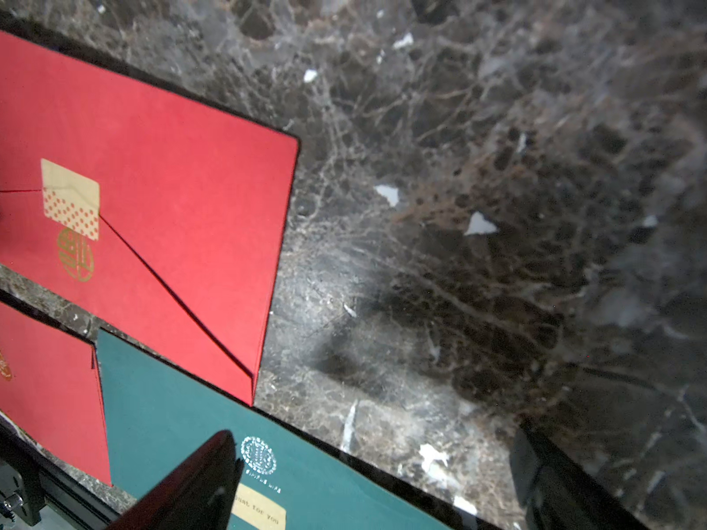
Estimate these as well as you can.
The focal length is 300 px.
Point (252,199) is at a depth of 112 mm.
In this image, the depth of point (344,291) is roughly 105 mm.
The camera sees point (163,401) at a depth of 166 mm.
Relative to point (471,130), point (247,145) is further back by 29 mm.
The vector from point (612,115) to point (490,63) has a length of 31 mm.
